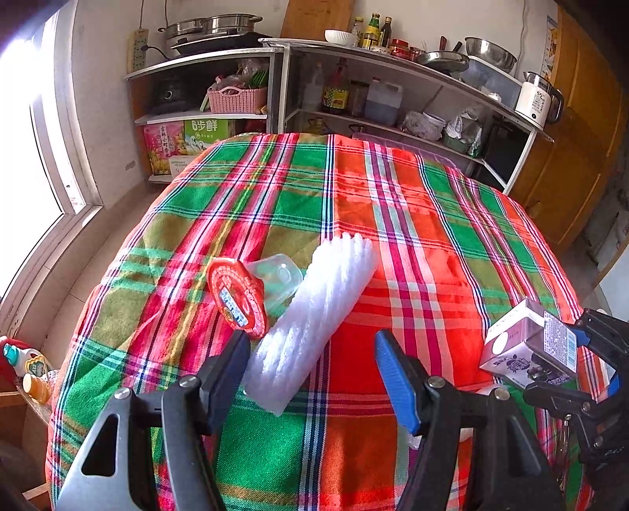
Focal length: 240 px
Of point (364, 147) and point (117, 259), which has the smaller depth? Reply in plain English.
Closer: point (117, 259)

Depth check: which is nearer the camera, point (288, 69) or point (364, 75)? Reply in plain English.
Going with point (288, 69).

If I'm looking through this camera, how far away is point (363, 111)? Reply in plain English.
I'd estimate 93.9 cm.

Which would the camera see as farther away: point (149, 182) or point (453, 220)? Reply in plain English.
Point (149, 182) is more distant.

Measure how far point (288, 69) and point (117, 259) are from each other. Reply in plain English.
Roughly 83.1 cm.

